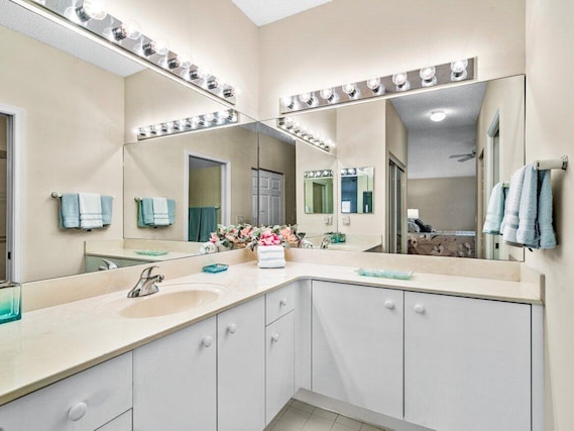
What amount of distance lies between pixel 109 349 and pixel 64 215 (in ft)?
2.27

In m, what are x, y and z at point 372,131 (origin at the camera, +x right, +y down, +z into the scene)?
(0.57, -0.56, 2.12)

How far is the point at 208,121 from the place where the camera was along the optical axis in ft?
6.99

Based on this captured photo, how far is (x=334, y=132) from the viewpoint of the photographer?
2.25m

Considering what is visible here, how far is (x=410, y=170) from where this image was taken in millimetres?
2034

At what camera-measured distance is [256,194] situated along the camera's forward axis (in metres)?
2.54

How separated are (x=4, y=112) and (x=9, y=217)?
37 centimetres

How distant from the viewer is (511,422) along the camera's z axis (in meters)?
1.39

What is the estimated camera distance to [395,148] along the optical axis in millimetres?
2069

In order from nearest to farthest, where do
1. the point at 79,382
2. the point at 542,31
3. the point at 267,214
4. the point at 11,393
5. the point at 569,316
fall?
the point at 11,393, the point at 79,382, the point at 569,316, the point at 542,31, the point at 267,214

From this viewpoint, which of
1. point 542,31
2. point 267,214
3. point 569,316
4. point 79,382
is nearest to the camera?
point 79,382

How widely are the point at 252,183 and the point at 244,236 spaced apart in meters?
0.44

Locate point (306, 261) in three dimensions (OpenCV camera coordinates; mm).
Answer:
(144, 346, 2369)

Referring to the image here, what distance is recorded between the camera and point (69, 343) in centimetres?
91

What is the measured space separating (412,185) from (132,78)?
1.71m

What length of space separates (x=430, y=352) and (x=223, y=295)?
104 cm

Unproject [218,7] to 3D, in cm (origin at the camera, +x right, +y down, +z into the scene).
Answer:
(-48, -146, 222)

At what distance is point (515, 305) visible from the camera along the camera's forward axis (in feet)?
4.56

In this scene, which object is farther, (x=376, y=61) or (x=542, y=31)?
(x=376, y=61)

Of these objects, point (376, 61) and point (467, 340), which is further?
point (376, 61)

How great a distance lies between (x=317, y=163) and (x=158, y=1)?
4.46ft

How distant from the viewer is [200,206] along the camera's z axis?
2.09 m

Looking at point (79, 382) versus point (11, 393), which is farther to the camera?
point (79, 382)
